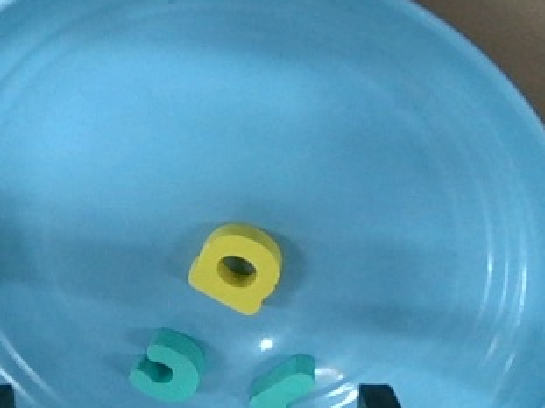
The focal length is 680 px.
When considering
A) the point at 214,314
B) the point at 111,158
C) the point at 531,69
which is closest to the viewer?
the point at 531,69

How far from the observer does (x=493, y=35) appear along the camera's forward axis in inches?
6.84

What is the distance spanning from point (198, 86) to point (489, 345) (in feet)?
0.37

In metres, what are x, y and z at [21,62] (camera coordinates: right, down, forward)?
(-0.068, -0.039, 0.179)

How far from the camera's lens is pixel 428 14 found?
5.73 inches

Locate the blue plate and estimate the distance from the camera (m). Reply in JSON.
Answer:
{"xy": [16, 125], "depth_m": 0.192}

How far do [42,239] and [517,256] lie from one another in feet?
0.46

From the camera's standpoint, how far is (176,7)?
0.561 ft

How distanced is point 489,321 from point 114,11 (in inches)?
5.35

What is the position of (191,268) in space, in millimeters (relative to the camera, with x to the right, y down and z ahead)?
(-24, 19, 206)

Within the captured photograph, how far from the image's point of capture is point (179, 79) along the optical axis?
18.3cm

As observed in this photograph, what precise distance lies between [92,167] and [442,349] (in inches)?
4.67

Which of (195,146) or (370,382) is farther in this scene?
(370,382)

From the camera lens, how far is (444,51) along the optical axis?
0.15 meters

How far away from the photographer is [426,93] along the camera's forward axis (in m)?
0.17

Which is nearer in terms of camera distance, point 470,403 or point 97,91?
point 97,91

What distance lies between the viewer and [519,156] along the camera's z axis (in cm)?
16.8

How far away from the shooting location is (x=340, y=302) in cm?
21.2
